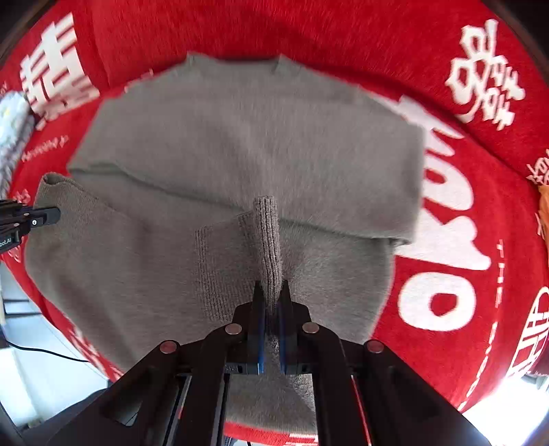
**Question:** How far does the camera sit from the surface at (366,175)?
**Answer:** 16.6 cm

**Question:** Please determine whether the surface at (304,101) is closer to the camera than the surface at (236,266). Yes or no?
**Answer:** No

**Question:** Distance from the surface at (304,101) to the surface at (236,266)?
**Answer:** 18.3 cm

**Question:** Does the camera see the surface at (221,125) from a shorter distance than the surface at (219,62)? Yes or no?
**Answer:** Yes

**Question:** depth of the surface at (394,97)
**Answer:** 21.1 cm

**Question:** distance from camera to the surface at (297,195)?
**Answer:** 16.2 cm

